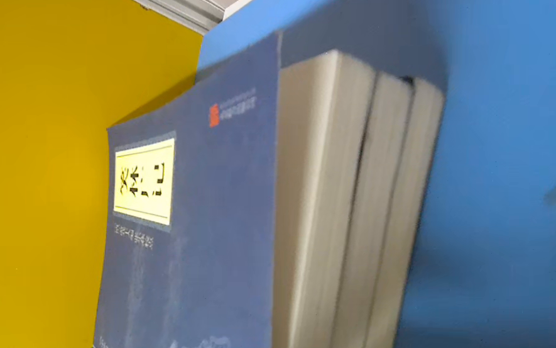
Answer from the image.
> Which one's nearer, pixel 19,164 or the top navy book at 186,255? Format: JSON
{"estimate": "top navy book at 186,255"}
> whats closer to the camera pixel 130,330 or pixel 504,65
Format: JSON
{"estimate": "pixel 504,65"}
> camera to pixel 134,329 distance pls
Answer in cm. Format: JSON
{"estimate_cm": 17.2}
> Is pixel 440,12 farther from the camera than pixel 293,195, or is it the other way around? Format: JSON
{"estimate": "pixel 440,12"}
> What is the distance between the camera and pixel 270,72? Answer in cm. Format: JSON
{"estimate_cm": 9.5}
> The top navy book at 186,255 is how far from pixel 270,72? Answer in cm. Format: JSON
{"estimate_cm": 6.3}
